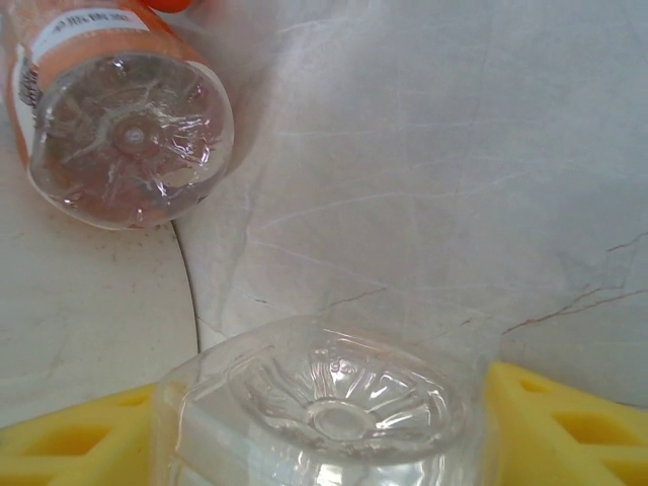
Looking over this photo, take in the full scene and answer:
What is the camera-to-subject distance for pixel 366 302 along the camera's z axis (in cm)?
11.3

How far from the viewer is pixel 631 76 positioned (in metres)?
0.079

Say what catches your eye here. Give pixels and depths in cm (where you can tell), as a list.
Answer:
- clear bottle (333, 401)
- orange-labelled bottle (123, 126): 10.4 cm

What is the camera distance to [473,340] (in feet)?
0.316

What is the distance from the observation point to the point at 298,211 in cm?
12.7

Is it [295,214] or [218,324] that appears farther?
[218,324]

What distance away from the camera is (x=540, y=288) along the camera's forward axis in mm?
88

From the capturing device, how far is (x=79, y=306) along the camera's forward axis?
120 millimetres

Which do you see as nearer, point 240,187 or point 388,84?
point 388,84

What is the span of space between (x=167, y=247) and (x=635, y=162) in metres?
0.144

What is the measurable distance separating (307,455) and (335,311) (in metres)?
0.039

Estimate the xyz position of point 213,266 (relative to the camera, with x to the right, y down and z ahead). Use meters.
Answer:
(-0.040, 0.008, 0.150)

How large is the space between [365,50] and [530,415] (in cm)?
9.9

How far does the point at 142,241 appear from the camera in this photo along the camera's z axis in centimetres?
14.4

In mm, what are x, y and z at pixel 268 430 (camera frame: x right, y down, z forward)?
(-13, 48, 102)

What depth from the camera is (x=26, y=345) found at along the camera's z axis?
4.20 inches

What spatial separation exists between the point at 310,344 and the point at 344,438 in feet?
0.090

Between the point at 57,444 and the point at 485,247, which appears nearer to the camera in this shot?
the point at 57,444
